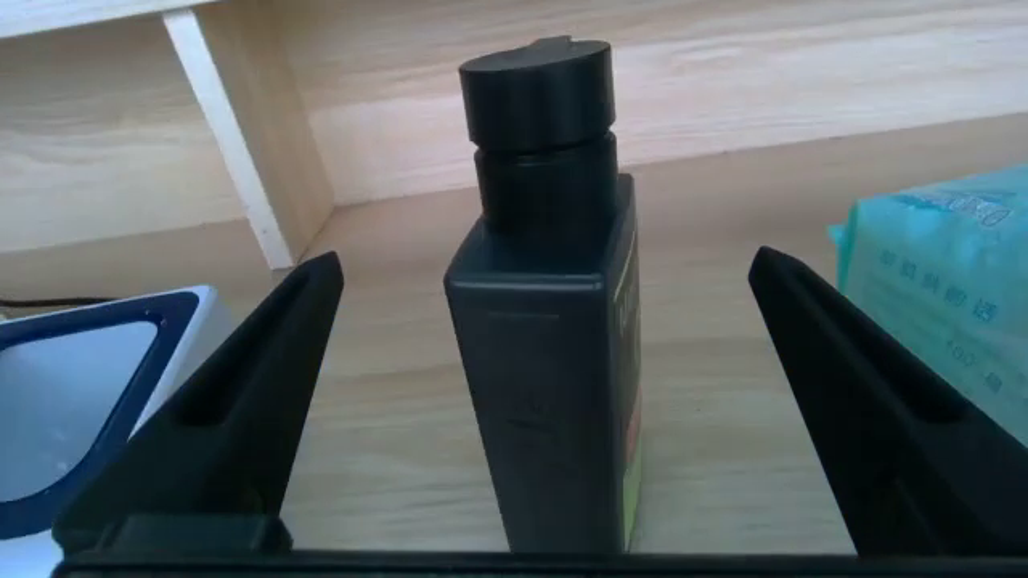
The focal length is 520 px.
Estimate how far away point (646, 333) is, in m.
0.25
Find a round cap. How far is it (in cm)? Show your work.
Location: (537, 87)
Edge pixels: (464, 106), (610, 84)
Size in the image = √((610 - 464)² + (106 - 84)²) = 148 px
Real size ≈ 2.9 cm
Depth = focal length × real size / size in the image = 520 × 2.9 / 148 = 10.2 cm
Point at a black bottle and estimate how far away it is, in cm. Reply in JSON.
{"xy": [543, 267], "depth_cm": 10.4}
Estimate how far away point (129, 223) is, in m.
0.45
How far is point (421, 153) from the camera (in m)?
0.42
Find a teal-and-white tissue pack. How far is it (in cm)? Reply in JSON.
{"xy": [929, 240], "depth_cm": 17.7}
